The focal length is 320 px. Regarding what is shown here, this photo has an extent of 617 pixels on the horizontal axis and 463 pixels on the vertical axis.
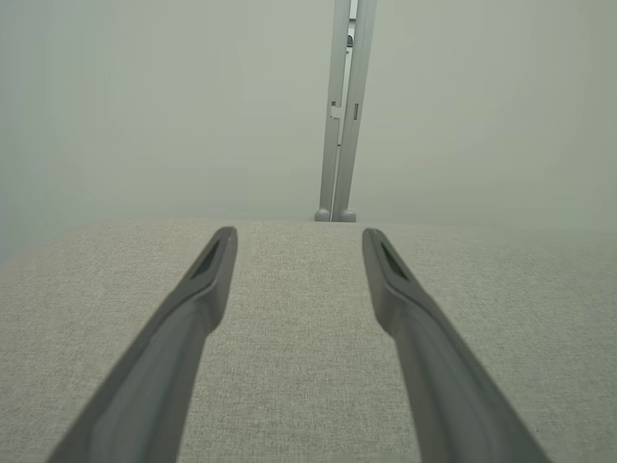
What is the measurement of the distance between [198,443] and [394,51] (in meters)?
0.719

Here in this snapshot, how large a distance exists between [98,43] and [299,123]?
435 millimetres

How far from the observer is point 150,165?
0.699 m

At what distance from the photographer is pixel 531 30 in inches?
25.29

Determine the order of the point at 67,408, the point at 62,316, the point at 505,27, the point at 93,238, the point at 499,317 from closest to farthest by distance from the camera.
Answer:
the point at 67,408
the point at 62,316
the point at 499,317
the point at 93,238
the point at 505,27

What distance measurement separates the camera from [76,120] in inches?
24.90

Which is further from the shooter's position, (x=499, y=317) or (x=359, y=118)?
(x=359, y=118)

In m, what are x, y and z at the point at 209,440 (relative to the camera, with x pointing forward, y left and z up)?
(0.195, 0.062, -0.132)

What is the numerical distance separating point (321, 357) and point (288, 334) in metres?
0.034

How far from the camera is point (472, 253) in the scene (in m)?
0.411

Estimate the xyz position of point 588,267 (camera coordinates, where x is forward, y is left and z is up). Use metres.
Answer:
(0.400, -0.350, -0.045)

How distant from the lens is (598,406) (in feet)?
0.761

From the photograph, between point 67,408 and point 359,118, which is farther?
point 359,118

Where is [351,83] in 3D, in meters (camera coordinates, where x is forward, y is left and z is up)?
(0.664, -0.091, 0.318)

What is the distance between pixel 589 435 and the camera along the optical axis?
0.214 metres

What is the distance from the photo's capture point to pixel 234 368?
23.7 cm

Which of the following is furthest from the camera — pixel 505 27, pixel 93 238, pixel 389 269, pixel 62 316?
pixel 505 27

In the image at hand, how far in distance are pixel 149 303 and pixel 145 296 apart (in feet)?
0.039

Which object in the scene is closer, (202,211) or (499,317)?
(499,317)

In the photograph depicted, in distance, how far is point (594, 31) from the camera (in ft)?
2.140

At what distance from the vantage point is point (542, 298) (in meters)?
0.332

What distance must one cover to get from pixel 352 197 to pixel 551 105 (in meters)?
0.496
